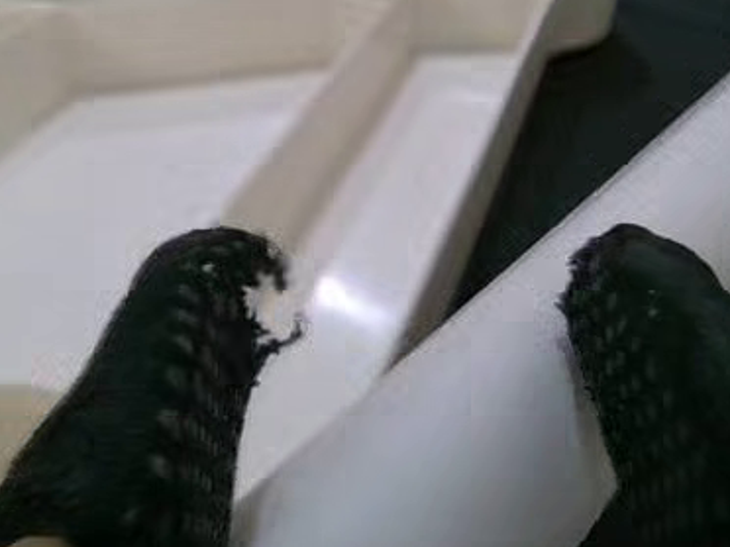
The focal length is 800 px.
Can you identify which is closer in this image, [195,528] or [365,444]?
[195,528]

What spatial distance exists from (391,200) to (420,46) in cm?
8.3

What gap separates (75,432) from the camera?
0.062 m

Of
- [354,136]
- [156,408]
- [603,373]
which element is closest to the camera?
[156,408]

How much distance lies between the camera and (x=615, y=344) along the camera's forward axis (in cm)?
8.8

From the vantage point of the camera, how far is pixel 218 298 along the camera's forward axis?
0.082 m

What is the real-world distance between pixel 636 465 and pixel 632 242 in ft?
0.083

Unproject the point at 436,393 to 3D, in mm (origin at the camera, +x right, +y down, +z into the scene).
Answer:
(9, 15, 99)

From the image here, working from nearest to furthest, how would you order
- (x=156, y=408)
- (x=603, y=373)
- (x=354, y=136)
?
1. (x=156, y=408)
2. (x=603, y=373)
3. (x=354, y=136)

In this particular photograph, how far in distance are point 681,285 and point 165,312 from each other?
0.051 metres

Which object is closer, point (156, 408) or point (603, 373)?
point (156, 408)

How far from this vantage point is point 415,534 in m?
0.085

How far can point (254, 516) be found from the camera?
8.6cm

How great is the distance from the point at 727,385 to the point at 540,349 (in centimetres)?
3.9

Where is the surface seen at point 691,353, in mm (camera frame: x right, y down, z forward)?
(29, 7, 72)

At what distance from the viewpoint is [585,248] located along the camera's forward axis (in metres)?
0.100

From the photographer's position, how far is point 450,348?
0.107m

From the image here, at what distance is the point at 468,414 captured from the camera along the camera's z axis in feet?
0.314

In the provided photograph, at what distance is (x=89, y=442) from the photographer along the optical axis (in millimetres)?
61

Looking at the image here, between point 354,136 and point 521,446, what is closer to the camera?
point 521,446

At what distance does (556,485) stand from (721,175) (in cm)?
8.9

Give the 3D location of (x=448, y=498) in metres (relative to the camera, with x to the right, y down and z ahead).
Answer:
(0.009, 0.025, 0.088)

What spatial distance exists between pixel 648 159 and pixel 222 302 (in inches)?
4.41
